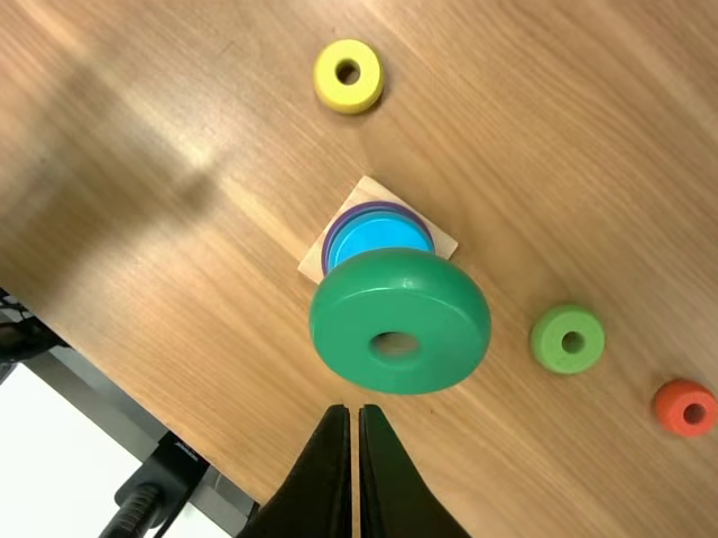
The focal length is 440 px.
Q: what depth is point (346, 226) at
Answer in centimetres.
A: 26 centimetres
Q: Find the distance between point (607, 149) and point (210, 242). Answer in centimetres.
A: 30 centimetres
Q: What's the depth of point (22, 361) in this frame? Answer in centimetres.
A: 35 centimetres
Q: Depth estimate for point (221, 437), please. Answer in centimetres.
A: 35 centimetres
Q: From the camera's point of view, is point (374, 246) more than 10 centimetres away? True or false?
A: true
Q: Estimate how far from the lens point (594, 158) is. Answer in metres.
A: 0.32 metres
